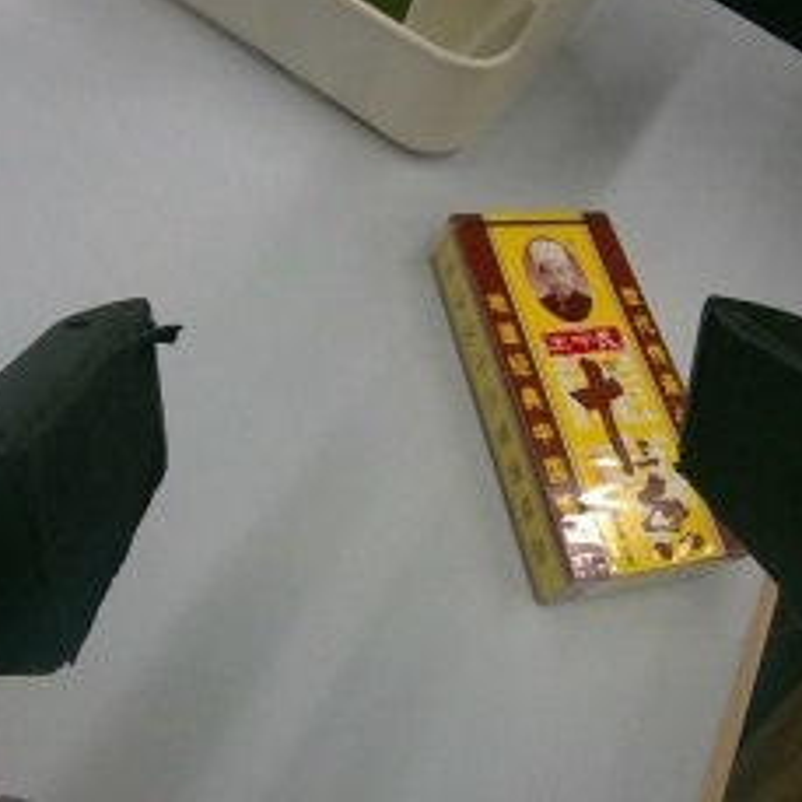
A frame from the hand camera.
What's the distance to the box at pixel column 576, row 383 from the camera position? About 22.0 centimeters
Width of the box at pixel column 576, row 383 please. About 6.1 centimeters
